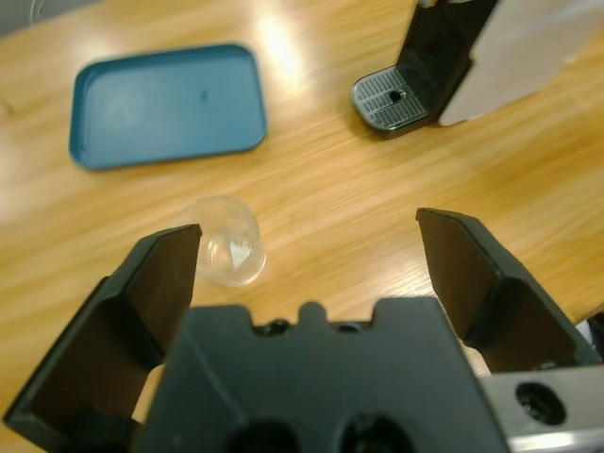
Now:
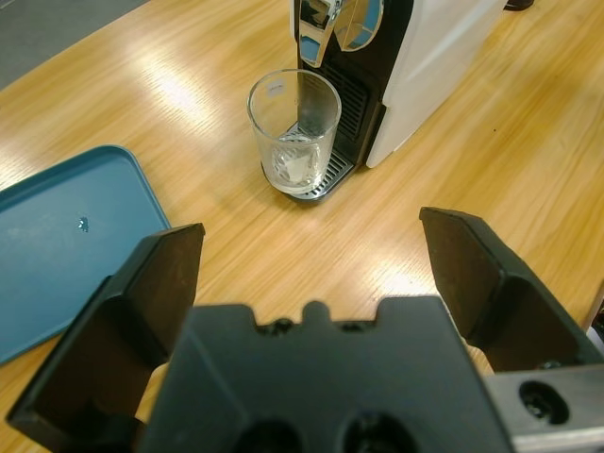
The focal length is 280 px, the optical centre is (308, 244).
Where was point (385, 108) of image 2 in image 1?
[470, 62]
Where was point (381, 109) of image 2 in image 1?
[467, 65]
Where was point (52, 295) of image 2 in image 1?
[170, 135]
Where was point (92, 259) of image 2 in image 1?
[205, 121]
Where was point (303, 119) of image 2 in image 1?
[401, 64]
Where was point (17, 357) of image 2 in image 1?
[132, 167]
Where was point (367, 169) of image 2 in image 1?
[439, 126]
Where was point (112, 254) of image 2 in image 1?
[219, 122]
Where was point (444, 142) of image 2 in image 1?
[516, 129]
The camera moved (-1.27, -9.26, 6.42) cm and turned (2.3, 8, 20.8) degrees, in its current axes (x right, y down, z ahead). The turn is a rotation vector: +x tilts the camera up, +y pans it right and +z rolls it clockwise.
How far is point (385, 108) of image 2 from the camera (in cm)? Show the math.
In image 1: (470, 62)
Lens distortion: small
Without the rotation = (470, 62) rotated by (-2.3, -8, -20.8) degrees = (353, 51)
Disparity in y = 51 - 108 = -57 px
Pixels from centre = 51 - 244 = -193 px
Depth = (focal length * move down - pixels from centre * move ahead) / disparity = (280 * (-9.26) - (-193) * 6.42) / (-57) = (-2592.8 - (-1239.06)) / (-57) = -1353.74 / (-57) = 23.7 cm
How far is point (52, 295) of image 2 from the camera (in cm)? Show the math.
In image 1: (170, 135)
Lens distortion: small
Without the rotation = (170, 135) rotated by (-2.3, -8, -20.8) degrees = (89, 206)
Disparity in y = 206 - 295 = -89 px
Pixels from centre = 206 - 244 = -38 px
Depth = (focal length * move down - pixels from centre * move ahead) / disparity = (280 * (-9.26) - (-38) * 6.42) / (-89) = (-2592.8 - (-243.96)) / (-89) = -2348.84 / (-89) = 26.4 cm
